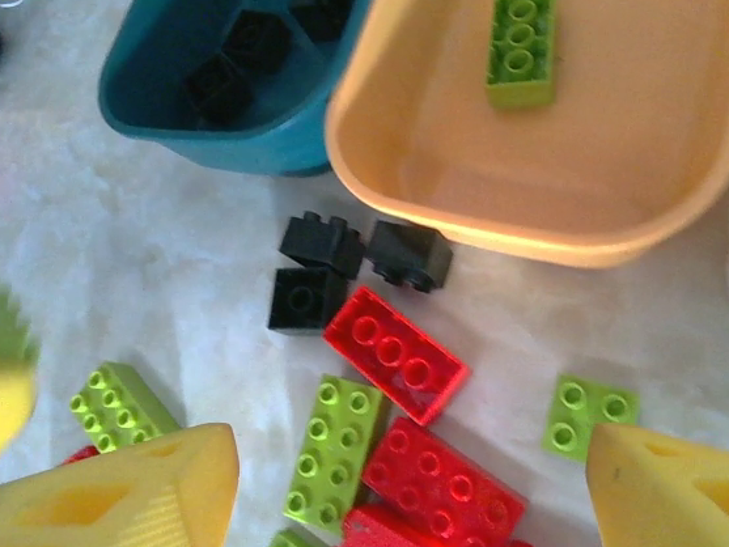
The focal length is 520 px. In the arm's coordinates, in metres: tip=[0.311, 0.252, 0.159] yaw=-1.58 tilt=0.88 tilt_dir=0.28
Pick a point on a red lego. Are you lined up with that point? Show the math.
Red lego: pixel (443, 492)
Where the gripper would land if it went straight down: (523, 454)
Gap right in the picture ≈ -0.030 m
Gap up in the picture ≈ -0.014 m
Picture right, in the arm's axes = (cos(yaw), sin(yaw)) = (cos(-1.58), sin(-1.58)) = (-0.009, -1.000)
Picture up, in the arm's axes = (-sin(yaw), cos(yaw)) = (1.000, -0.009)
Move = gap right × picture right + gap up × picture up = -0.030 × (-0.009, -1.000) + (-0.014) × (1.000, -0.009) = (-0.014, 0.030) m
New position = tip + move = (0.311, 0.252) + (-0.014, 0.030) = (0.297, 0.282) m
Distance to move = √((-0.014)² + 0.030²) = 0.033 m
Lined up (within 0.02 m)? 0.033 ≥ 0.02, so no
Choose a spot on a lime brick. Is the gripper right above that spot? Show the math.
Lime brick: pixel (347, 423)
Where the gripper would land if it went straight down: (523, 454)
Gap right in the picture ≈ -0.074 m
Gap up in the picture ≈ 0.014 m
Picture right, in the arm's axes = (cos(yaw), sin(yaw)) = (cos(-1.58), sin(-1.58)) = (-0.009, -1.000)
Picture up, in the arm's axes = (-sin(yaw), cos(yaw)) = (1.000, -0.009)
Move = gap right × picture right + gap up × picture up = -0.074 × (-0.009, -1.000) + 0.014 × (1.000, -0.009) = (0.015, 0.074) m
New position = tip + move = (0.311, 0.252) + (0.015, 0.074) = (0.326, 0.326) m
Distance to move = √(0.015² + 0.074²) = 0.076 m
Lined up (within 0.02 m)? 0.076 ≥ 0.02, so no
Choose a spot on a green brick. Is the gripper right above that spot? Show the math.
Green brick: pixel (585, 403)
Where the gripper would land if it went straight down: (523, 454)
Gap right in the picture ≈ 0.029 m
Gap up in the picture ≈ 0.018 m
Picture right, in the arm's axes = (cos(yaw), sin(yaw)) = (cos(-1.58), sin(-1.58)) = (-0.009, -1.000)
Picture up, in the arm's axes = (-sin(yaw), cos(yaw)) = (1.000, -0.009)
Move = gap right × picture right + gap up × picture up = 0.029 × (-0.009, -1.000) + 0.018 × (1.000, -0.009) = (0.018, -0.029) m
New position = tip + move = (0.311, 0.252) + (0.018, -0.029) = (0.329, 0.223) m
Distance to move = √(0.018² + (-0.029)²) = 0.034 m
Lined up (within 0.02 m)? 0.034 ≥ 0.02, so no
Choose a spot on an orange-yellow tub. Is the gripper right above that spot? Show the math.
Orange-yellow tub: pixel (580, 181)
Where the gripper would land if it went straight down: (523, 454)
Gap right in the picture ≈ 0.040 m
Gap up in the picture ≈ 0.123 m
Picture right, in the arm's axes = (cos(yaw), sin(yaw)) = (cos(-1.58), sin(-1.58)) = (-0.009, -1.000)
Picture up, in the arm's axes = (-sin(yaw), cos(yaw)) = (1.000, -0.009)
Move = gap right × picture right + gap up × picture up = 0.040 × (-0.009, -1.000) + 0.123 × (1.000, -0.009) = (0.123, -0.041) m
New position = tip + move = (0.311, 0.252) + (0.123, -0.041) = (0.434, 0.211) m
Distance to move = √(0.123² + (-0.041)²) = 0.130 m
Lined up (within 0.02 m)? 0.130 ≥ 0.02, so no
